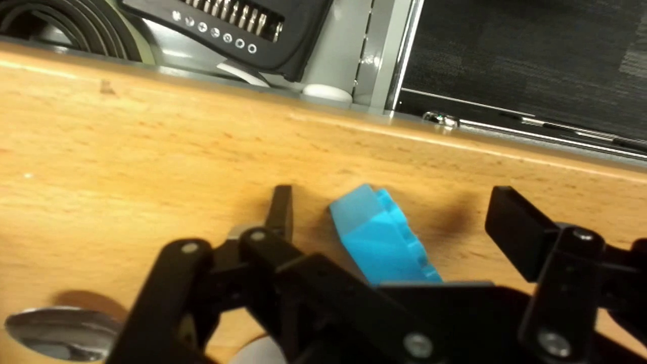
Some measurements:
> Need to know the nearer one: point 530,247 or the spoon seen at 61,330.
point 530,247
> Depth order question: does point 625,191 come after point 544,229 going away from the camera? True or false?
true
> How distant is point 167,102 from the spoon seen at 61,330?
118 millimeters
